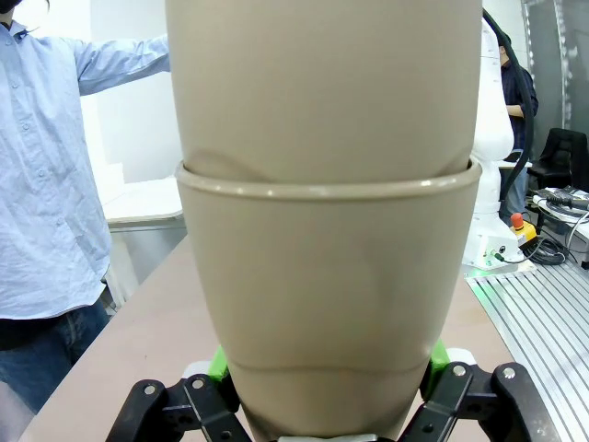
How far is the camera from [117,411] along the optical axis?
315 mm

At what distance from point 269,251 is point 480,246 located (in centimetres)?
87.1

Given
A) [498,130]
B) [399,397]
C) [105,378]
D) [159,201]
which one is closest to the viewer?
[399,397]

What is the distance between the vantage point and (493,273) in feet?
2.496

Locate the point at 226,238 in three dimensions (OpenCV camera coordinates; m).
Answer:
(-0.013, 0.002, 0.063)

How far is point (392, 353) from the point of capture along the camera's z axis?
7.2 cm

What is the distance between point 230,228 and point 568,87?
13.217 ft

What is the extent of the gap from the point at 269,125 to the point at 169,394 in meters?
0.088

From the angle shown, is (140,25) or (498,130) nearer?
(498,130)

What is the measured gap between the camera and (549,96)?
275.6 cm

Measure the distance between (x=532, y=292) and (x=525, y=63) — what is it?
3904 millimetres

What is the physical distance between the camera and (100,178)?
131.0cm

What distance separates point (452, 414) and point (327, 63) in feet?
0.279

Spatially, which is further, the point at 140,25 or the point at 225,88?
the point at 140,25

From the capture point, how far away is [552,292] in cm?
64.2

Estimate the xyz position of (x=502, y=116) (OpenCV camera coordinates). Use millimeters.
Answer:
(469, -248, 621)

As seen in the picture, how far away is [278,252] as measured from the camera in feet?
0.198

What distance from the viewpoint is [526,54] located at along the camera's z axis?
9.771 feet

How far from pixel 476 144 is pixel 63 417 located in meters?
0.904

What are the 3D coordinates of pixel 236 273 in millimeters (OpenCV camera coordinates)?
(-12, 9, 66)

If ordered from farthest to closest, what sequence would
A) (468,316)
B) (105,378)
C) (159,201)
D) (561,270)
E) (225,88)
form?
(159,201) → (561,270) → (468,316) → (105,378) → (225,88)

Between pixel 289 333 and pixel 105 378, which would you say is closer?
pixel 289 333

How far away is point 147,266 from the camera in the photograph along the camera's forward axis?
2195 mm
